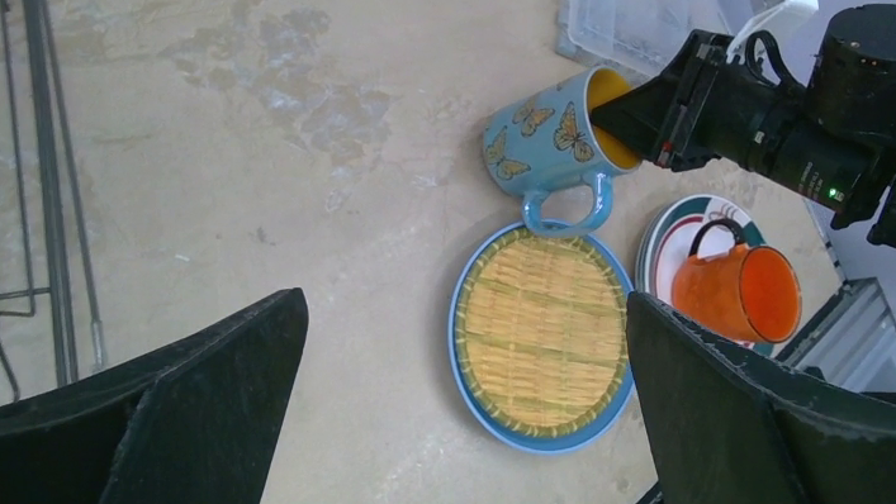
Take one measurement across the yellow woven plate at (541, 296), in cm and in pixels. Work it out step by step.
Physical span ≈ 16.5 cm
Opposite edges: (540, 238), (540, 436)
Span in pixels = 436 - 238 = 198 px
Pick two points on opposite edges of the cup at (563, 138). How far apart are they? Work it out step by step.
Physical span ≈ 11.6 cm
Opposite edges: (542, 92), (602, 223)
Span in pixels = sqrt((602 - 542)^2 + (223 - 92)^2) = 144 px
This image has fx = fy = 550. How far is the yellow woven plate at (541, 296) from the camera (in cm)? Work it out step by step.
Distance = focal length * physical span / span in pixels = 550 * 16.5 / 198 = 45.8 cm
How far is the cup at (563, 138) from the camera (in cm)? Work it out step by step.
Distance = focal length * physical span / span in pixels = 550 * 11.6 / 144 = 44.3 cm
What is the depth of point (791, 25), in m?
0.356
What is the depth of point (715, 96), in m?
0.371
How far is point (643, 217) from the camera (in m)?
0.583
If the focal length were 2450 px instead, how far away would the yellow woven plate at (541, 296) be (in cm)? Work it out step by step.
Distance = focal length * physical span / span in pixels = 2450 * 16.5 / 198 = 204.2 cm
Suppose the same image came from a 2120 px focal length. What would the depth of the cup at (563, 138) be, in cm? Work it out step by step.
Distance = focal length * physical span / span in pixels = 2120 * 11.6 / 144 = 170.8 cm
